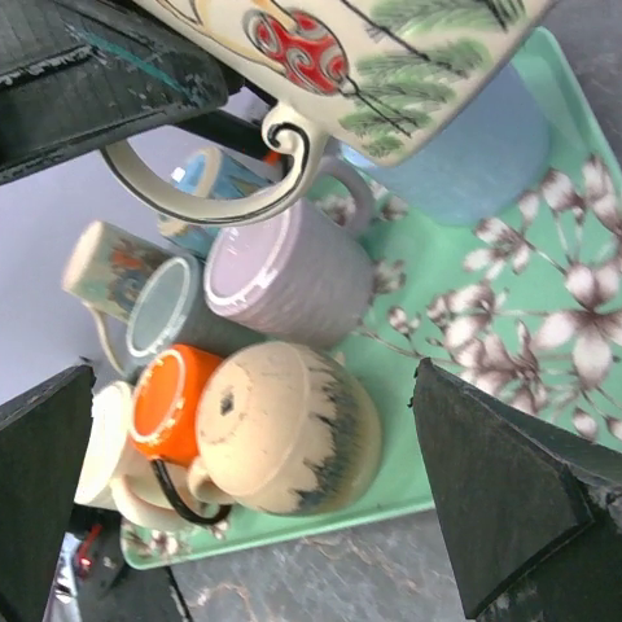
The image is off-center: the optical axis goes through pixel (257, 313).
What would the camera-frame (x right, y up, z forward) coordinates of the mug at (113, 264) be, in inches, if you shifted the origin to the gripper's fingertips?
-5.0, 2.4, 14.0
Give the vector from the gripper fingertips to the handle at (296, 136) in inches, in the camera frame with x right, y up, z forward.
0.5, 2.5, 0.0
